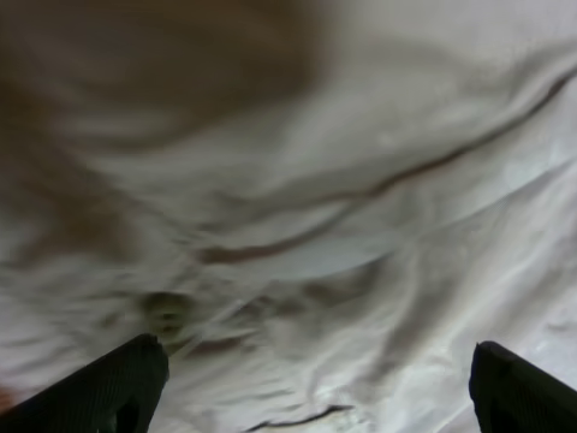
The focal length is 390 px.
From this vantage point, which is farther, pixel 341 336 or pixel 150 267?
pixel 341 336

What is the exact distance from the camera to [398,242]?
12.8 cm

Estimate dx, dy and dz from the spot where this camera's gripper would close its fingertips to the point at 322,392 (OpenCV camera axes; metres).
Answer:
(0.009, 0.044, 0.077)

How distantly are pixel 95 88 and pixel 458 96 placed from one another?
0.091 m

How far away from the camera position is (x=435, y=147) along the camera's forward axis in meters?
0.110

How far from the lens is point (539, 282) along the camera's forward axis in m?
0.148

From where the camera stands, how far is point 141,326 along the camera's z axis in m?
0.136

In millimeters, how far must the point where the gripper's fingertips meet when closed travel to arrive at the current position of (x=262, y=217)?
43

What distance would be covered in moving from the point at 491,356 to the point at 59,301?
124 millimetres

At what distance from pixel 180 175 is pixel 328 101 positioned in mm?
44

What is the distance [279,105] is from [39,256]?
0.081 metres

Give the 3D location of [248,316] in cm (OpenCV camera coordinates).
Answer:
(-1.4, 3.6, 14.0)

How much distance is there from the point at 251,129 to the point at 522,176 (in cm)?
8.7

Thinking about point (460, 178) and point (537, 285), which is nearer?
point (460, 178)

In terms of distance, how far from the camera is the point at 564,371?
18.9 cm

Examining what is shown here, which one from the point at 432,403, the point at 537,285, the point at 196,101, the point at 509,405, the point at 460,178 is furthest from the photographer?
the point at 432,403

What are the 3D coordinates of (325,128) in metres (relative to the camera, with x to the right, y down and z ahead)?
(0.010, -0.023, 0.103)

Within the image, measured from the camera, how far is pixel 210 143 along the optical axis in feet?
0.336

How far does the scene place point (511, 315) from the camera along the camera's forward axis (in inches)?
6.22

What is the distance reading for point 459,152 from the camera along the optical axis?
0.366 ft

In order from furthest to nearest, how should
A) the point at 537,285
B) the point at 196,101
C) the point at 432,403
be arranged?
the point at 432,403
the point at 537,285
the point at 196,101

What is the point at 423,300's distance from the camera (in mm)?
146

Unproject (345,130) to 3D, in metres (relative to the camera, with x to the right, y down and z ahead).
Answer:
(0.015, -0.023, 0.104)

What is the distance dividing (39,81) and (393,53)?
0.268 ft

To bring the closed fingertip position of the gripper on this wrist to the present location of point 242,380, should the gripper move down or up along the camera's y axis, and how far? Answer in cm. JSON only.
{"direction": "down", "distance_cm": 3.3}

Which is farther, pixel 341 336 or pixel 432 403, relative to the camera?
pixel 432 403

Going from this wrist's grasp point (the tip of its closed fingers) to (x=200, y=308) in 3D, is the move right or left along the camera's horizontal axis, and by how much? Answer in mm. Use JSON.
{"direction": "left", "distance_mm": 36}
